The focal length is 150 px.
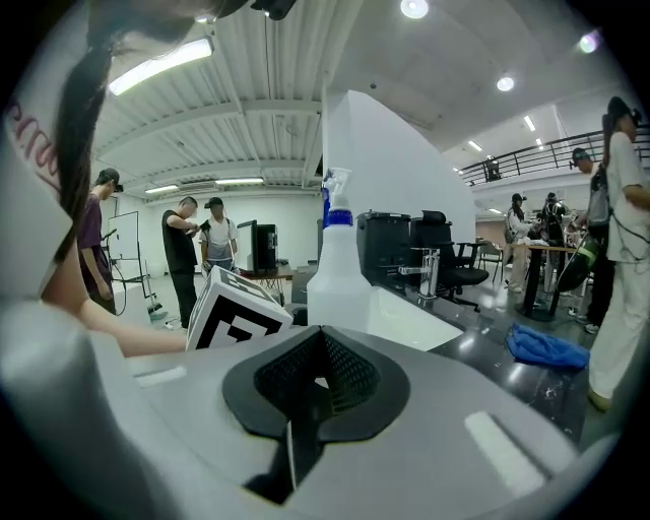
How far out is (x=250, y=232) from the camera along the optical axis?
1.149m

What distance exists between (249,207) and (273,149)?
1.939m

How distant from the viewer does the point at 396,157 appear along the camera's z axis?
203.7 centimetres

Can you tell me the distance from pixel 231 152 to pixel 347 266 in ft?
11.954

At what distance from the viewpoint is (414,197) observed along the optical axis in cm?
215.3

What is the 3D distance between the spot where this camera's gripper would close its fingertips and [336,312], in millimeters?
58

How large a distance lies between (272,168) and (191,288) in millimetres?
2820

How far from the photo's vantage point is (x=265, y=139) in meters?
2.217

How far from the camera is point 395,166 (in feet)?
6.651

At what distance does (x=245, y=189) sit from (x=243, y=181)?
0.777 meters

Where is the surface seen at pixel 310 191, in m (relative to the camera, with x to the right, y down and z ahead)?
(-0.413, -1.843, 4.078)

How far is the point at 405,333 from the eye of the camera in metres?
0.296

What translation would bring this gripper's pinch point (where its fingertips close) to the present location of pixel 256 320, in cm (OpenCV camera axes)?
(-4.3, -0.7, -0.4)

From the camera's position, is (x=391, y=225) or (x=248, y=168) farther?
(x=248, y=168)

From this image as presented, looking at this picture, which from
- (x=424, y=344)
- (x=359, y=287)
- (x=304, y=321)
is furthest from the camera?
(x=424, y=344)

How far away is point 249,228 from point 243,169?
266.8cm

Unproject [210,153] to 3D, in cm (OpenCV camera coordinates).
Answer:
(-230.4, -208.9, 231.3)

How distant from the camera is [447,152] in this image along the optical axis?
4735mm

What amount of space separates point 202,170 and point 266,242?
10.087ft

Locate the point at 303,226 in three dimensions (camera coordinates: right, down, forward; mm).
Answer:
(-632, -877, 4350)

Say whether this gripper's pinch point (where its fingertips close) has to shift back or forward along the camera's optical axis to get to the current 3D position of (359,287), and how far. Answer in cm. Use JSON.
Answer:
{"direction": "forward", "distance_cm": 5.9}

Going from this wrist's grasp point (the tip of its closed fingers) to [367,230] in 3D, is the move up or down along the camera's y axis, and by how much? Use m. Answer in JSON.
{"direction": "up", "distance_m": 0.328}

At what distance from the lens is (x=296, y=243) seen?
14.203ft

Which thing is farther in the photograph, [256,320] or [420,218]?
[420,218]

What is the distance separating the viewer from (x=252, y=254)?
1.146 metres

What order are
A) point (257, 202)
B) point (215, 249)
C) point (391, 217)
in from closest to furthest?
point (391, 217)
point (215, 249)
point (257, 202)

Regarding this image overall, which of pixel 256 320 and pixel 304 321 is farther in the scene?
pixel 304 321
